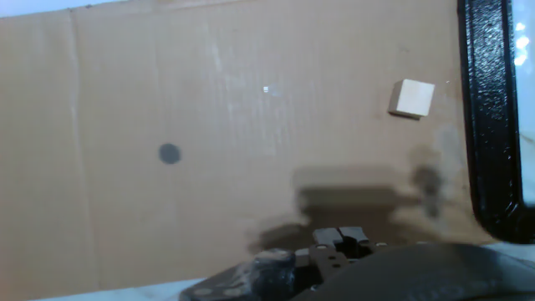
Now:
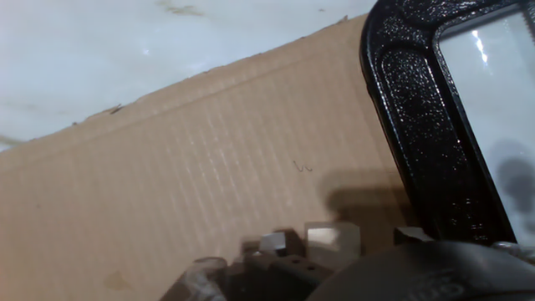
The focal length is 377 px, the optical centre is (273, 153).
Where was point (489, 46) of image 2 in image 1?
out of view
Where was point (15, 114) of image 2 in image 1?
out of view
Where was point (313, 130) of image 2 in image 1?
[380, 22]
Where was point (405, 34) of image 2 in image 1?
out of view
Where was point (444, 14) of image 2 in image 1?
out of view
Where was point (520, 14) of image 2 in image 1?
out of view
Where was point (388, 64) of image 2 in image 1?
out of view
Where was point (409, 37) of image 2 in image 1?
out of view
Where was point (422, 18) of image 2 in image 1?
out of view
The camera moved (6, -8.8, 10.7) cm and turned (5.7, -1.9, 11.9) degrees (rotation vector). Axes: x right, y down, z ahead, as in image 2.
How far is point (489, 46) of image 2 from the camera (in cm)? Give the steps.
Match in image 1: out of view, so can't triangulate
Depth ≈ 25.5 cm
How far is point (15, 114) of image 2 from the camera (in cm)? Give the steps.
Match in image 1: out of view, so can't triangulate
Depth ≈ 25.3 cm
